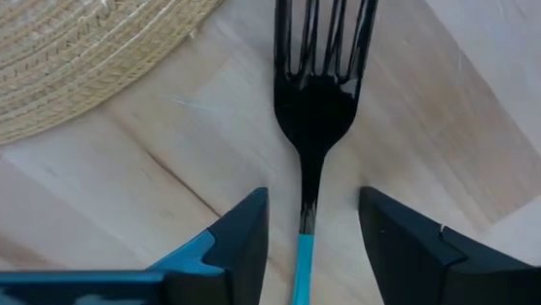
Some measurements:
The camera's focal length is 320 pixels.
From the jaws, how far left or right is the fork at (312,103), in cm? Left 0.4 cm.
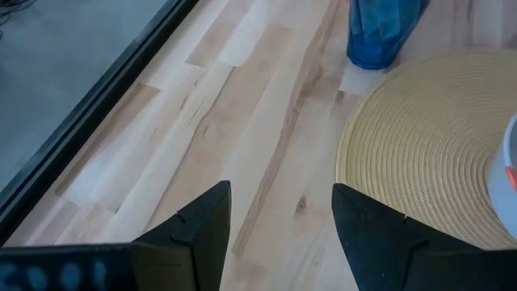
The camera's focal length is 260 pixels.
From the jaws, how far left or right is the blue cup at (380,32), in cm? Right 12.2 cm.
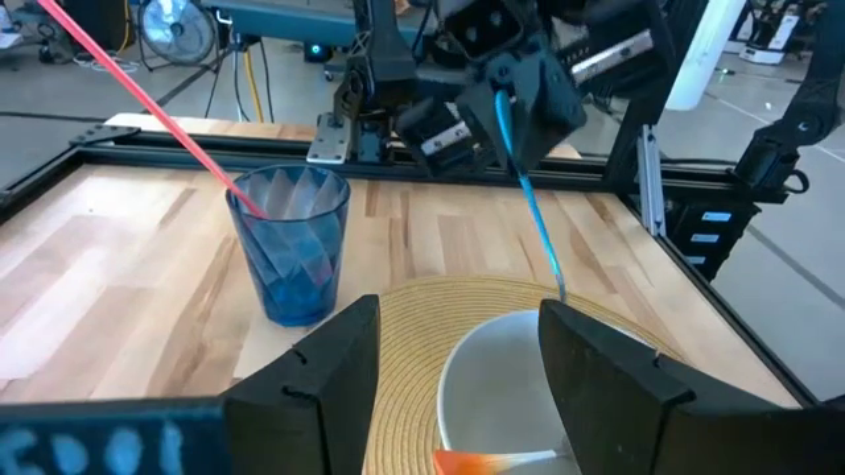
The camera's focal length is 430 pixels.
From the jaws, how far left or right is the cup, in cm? Left 10.6 cm.
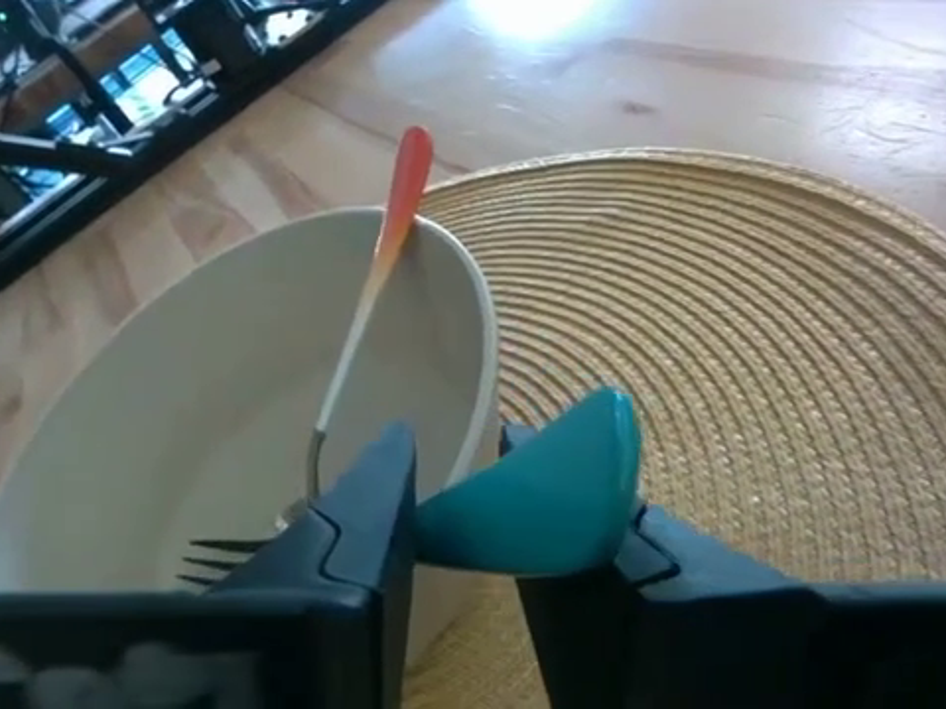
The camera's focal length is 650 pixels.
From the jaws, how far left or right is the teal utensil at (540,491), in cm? Right 0.4 cm.
